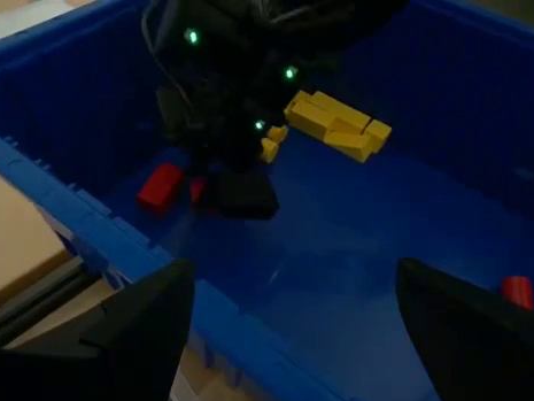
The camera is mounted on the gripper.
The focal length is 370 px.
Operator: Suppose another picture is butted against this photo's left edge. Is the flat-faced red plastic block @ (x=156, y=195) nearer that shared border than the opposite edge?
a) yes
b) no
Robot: a) yes
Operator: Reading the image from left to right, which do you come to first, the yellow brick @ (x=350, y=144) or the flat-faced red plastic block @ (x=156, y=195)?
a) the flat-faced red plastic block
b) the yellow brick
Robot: a) the flat-faced red plastic block
